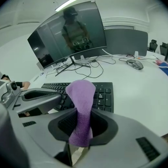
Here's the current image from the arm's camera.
depth of the surface at (116,67) - 25.9 cm.
Distance (the surface at (116,67), the soft purple cloth at (80,95)) - 27.8 cm.
additional distance the surface at (86,41) beyond the soft purple cloth at (80,95) - 17.1 cm.
depth of the surface at (51,99) - 8.4 cm.
